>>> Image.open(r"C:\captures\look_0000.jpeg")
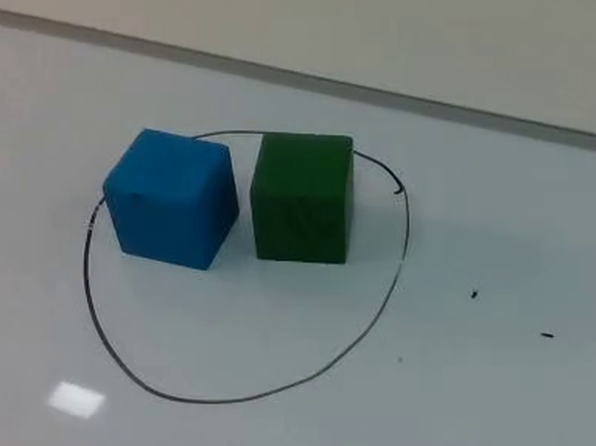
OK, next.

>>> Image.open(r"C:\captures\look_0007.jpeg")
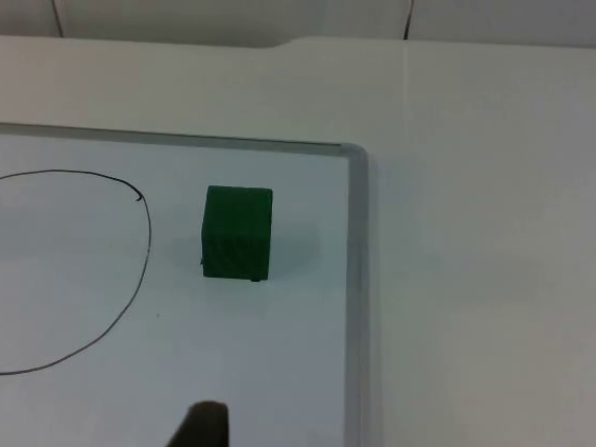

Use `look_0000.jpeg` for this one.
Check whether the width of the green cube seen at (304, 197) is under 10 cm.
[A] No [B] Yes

[B] Yes

